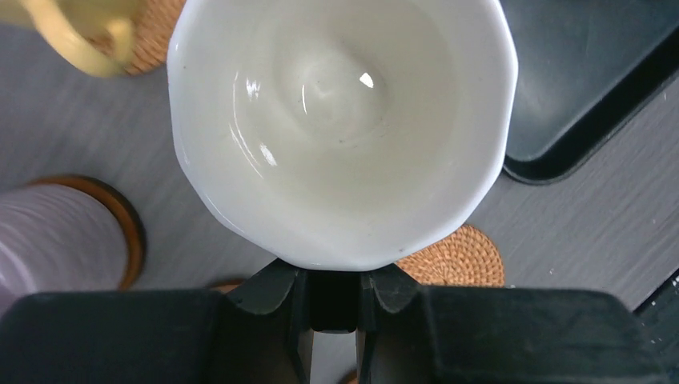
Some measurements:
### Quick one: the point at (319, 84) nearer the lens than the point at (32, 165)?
Yep.

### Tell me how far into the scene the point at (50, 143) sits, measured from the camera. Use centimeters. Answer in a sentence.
The point at (50, 143) sits 26.3cm from the camera.

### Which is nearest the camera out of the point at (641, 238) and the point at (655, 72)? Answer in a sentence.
In the depth comparison of the point at (641, 238) and the point at (655, 72), the closer one is the point at (655, 72).

